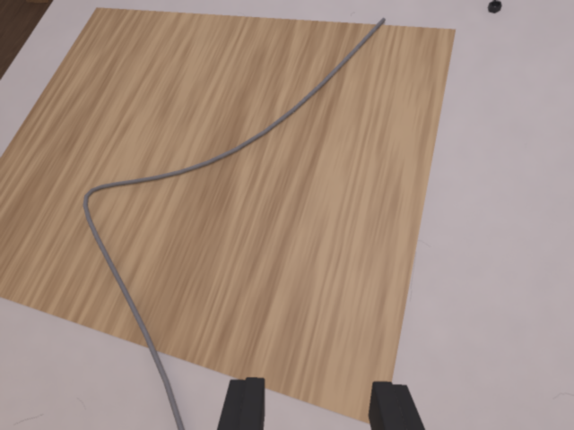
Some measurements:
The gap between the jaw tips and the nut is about 37.0 cm.
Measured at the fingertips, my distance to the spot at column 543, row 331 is 18.4 cm.
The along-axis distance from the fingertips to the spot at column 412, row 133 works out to 21.4 cm.
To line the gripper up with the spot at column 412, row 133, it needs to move 8.5 cm to the right.
